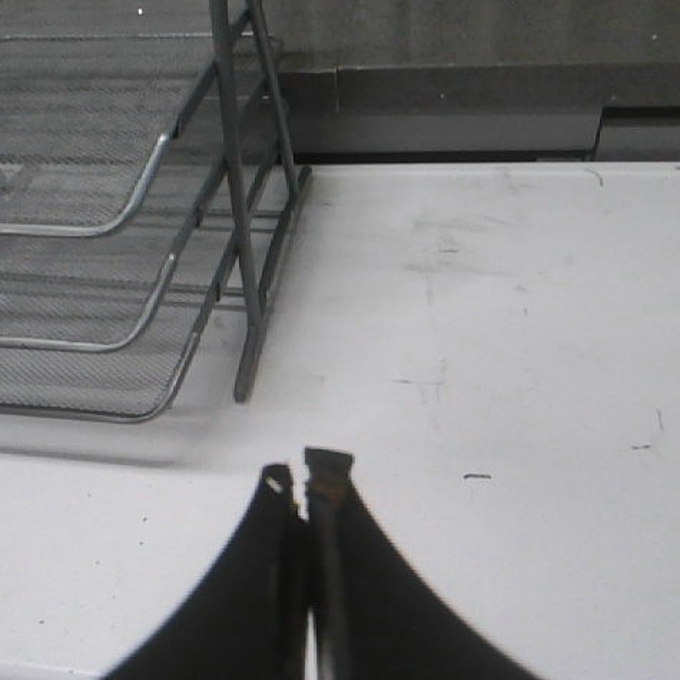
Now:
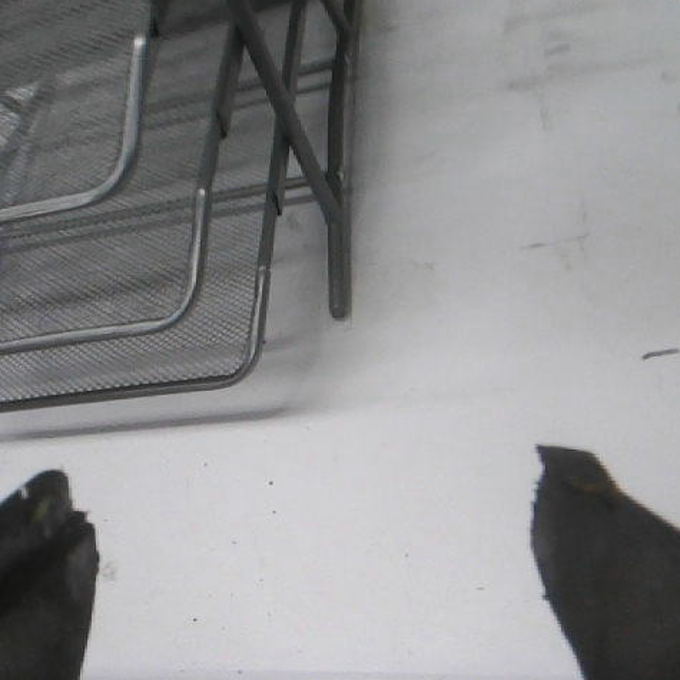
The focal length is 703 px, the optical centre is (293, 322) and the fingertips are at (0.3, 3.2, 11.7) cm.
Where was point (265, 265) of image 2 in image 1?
[197, 333]
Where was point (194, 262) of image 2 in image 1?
[150, 305]
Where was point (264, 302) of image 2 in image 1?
[188, 361]
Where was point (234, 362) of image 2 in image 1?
[147, 405]
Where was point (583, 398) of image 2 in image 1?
[414, 498]
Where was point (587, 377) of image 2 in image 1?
[421, 483]
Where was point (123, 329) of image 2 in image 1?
[67, 345]
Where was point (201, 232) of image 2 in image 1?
[161, 286]
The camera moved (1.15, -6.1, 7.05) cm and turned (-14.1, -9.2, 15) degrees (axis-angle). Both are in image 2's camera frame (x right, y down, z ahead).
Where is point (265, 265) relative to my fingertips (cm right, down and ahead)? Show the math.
Match in image 1: (197, 333)
Lens distortion: small
Without the rotation = (197, 333) rotated by (14.1, 9.2, -15) degrees = (292, 170)
Shift in y = 170 - 265 = -95 px
Pixels from centre = 170 - 322 = -152 px
Depth = (focal length * move down - pixels from centre * move ahead) / shift = (703 * (-6.1) - (-152) * 7.05) / (-95) = (-4288.3 - (-1071.6)) / (-95) = -3216.7 / (-95) = 33.9 cm
Right of the camera = (x - centre x) * depth / focal length = (265 - 293) * 33.9 / 703 = -1.4 cm
Down from the camera = (y - centre y) * depth / focal length = (265 - 322) * 33.9 / 703 = -2.7 cm
Offset = (right, down, depth) - fingertips = (-1.4, -2.7, 33.9) - (0.3, 3.2, 11.7) = (-1.7, -5.9, 22.2) cm
Would closing now pinch that exact spot? no
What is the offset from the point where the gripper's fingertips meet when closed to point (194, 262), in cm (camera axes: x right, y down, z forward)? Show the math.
Match in image 1: (150, 305)
Lens distortion: small
Without the rotation = (150, 305) rotated by (14.1, 9.2, -15) degrees = (239, 155)
Shift in y = 155 - 262 = -107 px
Pixels from centre = 155 - 322 = -167 px
Depth = (focal length * move down - pixels from centre * move ahead) / shift = (703 * (-6.1) - (-167) * 7.05) / (-107) = (-4288.3 - (-1177.35)) / (-107) = -3110.95 / (-107) = 29.1 cm
Right of the camera = (x - centre x) * depth / focal length = (194 - 293) * 29.1 / 703 = -4.1 cm
Down from the camera = (y - centre y) * depth / focal length = (262 - 322) * 29.1 / 703 = -2.5 cm
Offset = (right, down, depth) - fingertips = (-4.1, -2.5, 29.1) - (0.3, 3.2, 11.7) = (-4.4, -5.7, 17.4) cm
Would closing now pinch that exact spot? no
